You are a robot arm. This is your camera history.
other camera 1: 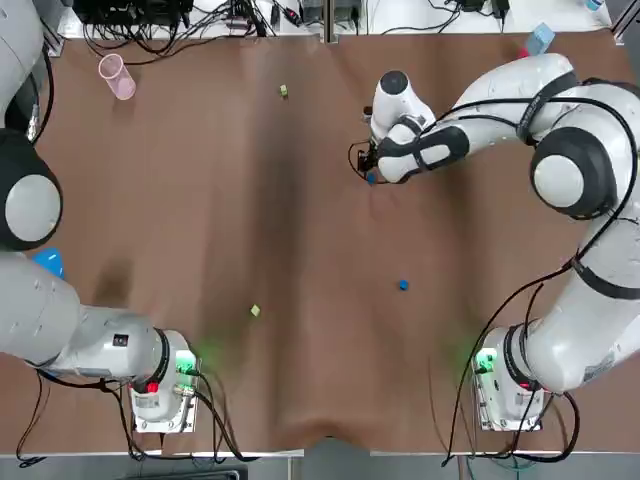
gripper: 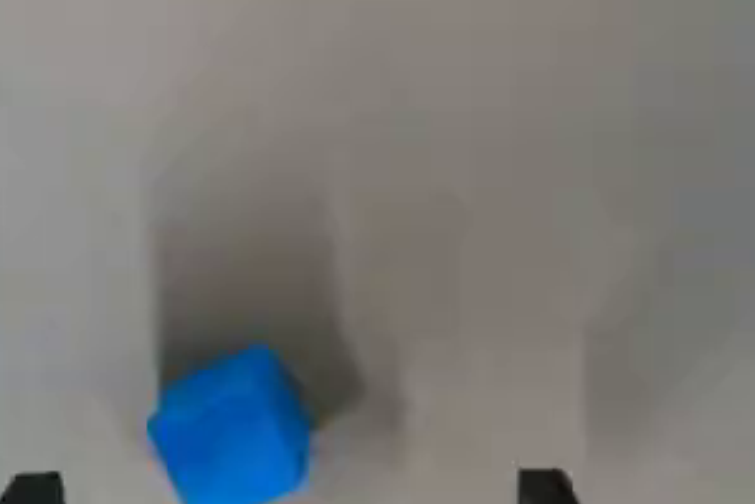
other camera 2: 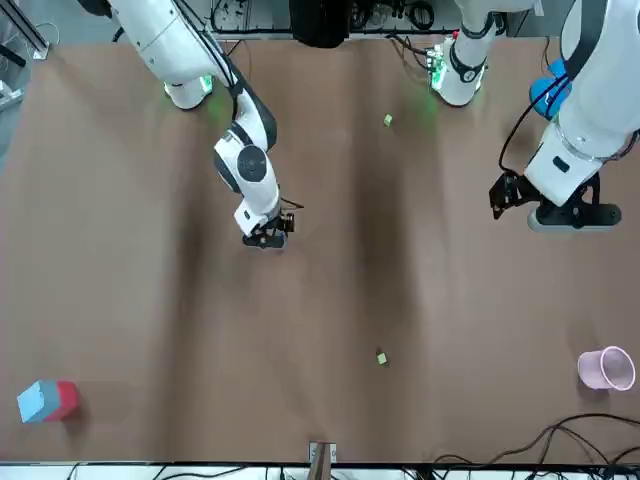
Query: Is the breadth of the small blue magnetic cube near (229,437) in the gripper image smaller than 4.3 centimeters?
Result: yes
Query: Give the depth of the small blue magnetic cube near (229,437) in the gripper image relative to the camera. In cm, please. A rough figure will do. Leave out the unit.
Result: 16
